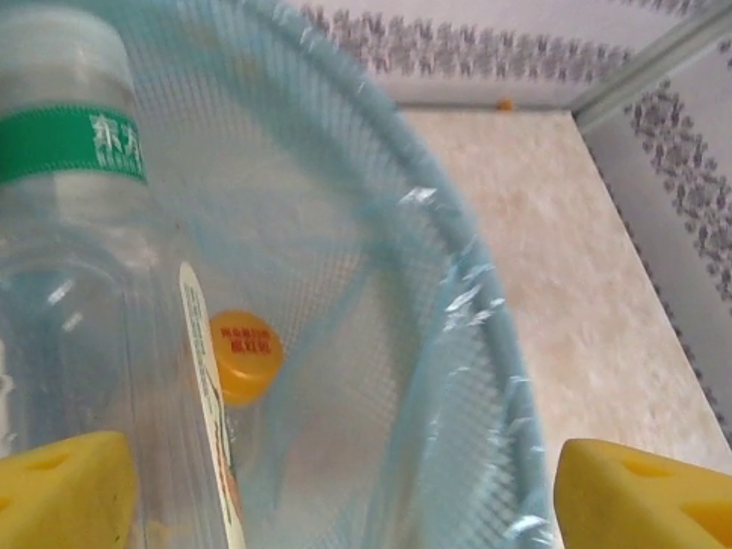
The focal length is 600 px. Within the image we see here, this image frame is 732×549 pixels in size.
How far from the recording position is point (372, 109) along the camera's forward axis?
16.5 cm

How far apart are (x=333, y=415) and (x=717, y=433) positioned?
682 mm

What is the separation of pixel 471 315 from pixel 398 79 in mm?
482

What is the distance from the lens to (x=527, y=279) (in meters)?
0.63

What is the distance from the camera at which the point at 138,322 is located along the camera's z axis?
137mm

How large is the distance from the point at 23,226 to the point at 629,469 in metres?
0.13

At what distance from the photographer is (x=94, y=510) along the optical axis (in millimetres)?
81

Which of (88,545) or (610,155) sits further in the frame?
(610,155)

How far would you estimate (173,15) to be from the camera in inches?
6.34

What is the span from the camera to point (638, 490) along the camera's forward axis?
75mm

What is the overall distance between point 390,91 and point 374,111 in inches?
18.44

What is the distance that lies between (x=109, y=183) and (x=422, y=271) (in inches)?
3.33

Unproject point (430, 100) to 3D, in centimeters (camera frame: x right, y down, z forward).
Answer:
(7.2, -19.7, 66.9)

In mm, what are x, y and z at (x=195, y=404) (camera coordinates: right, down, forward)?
(-40, 30, 139)

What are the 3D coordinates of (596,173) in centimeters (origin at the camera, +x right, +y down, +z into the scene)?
(30.2, -13.3, 78.6)

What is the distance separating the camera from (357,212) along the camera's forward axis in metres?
0.17

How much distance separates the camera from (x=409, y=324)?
0.548 ft

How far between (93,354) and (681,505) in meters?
0.12

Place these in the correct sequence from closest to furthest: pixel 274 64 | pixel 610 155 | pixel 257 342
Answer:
1. pixel 274 64
2. pixel 257 342
3. pixel 610 155

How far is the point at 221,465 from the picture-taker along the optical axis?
0.454 feet

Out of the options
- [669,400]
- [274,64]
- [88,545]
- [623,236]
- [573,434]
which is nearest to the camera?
[88,545]

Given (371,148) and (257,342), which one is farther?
(257,342)

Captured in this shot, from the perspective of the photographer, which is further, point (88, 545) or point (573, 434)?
point (573, 434)
